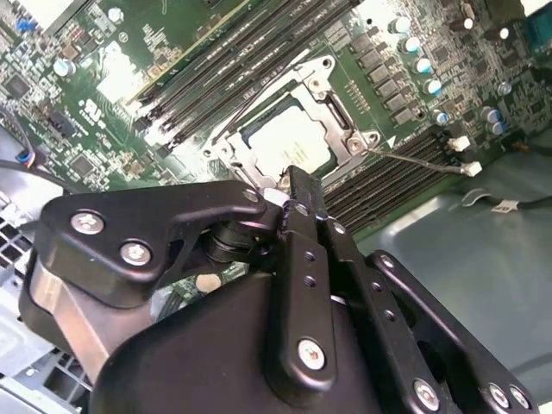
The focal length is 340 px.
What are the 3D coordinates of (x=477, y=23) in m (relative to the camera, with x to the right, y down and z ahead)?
(0.119, -0.107, 0.198)

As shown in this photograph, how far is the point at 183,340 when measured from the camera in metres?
0.061

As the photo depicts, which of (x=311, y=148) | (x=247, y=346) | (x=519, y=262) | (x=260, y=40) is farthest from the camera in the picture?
(x=311, y=148)

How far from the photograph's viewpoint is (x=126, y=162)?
23.4 cm

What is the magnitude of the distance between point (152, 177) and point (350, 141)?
137 millimetres

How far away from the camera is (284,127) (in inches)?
8.48

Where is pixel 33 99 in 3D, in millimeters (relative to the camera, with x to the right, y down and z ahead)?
(-154, -67, 215)

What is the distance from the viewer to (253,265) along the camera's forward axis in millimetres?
115

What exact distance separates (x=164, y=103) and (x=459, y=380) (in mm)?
202

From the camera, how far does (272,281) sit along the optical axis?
0.085 metres

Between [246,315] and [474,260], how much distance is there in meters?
0.165

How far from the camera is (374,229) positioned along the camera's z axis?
25.5 cm

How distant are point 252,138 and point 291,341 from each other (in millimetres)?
171

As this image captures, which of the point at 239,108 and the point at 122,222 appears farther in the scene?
the point at 239,108

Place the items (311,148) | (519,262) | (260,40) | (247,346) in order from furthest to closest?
(311,148) → (260,40) → (519,262) → (247,346)

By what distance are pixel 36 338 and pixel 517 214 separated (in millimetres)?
282

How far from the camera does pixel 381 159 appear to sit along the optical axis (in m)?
0.232

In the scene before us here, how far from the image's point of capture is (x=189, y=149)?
229 millimetres

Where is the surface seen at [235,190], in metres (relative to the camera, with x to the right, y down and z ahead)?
(-0.013, -0.005, 0.111)

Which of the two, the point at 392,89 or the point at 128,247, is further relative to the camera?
the point at 392,89

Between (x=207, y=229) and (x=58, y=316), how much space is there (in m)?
0.048

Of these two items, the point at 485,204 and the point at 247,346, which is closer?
the point at 247,346

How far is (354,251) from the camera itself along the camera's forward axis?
11.6cm
